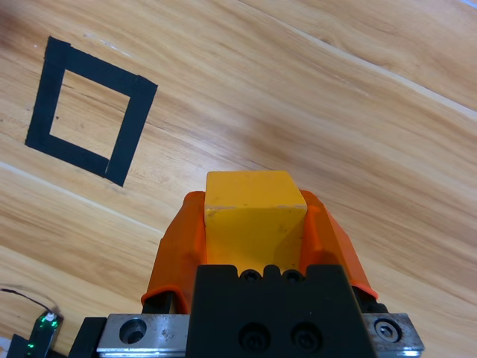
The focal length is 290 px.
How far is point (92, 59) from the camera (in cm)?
25.2
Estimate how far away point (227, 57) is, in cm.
24.5
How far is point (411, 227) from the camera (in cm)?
27.3
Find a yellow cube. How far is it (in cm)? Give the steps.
Pixel: (256, 209)
Opposite edges: (205, 222), (303, 221)
Size in pixels = √((303 - 205)² + (222 - 221)²) = 98 px
Physical size ≈ 4.2 cm
Depth = focal length × physical size / size in pixels = 290 × 4.2 / 98 = 12.4 cm
